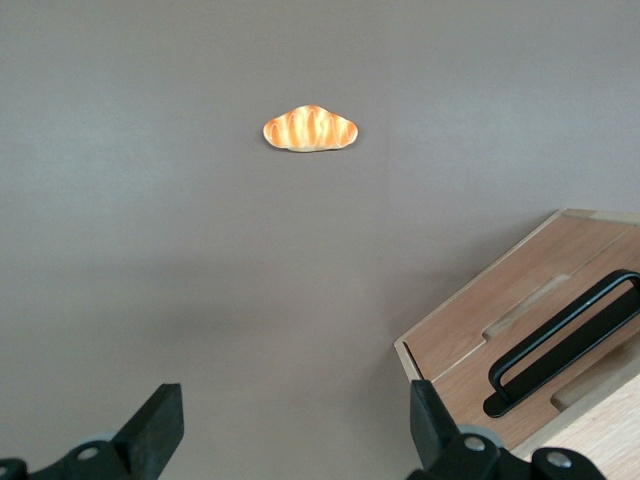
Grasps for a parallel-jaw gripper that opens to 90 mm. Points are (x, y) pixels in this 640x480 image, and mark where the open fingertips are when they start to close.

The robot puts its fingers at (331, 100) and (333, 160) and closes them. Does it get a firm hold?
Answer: Yes

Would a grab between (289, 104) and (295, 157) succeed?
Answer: Yes

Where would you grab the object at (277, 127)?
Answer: [[310, 100], [310, 158]]

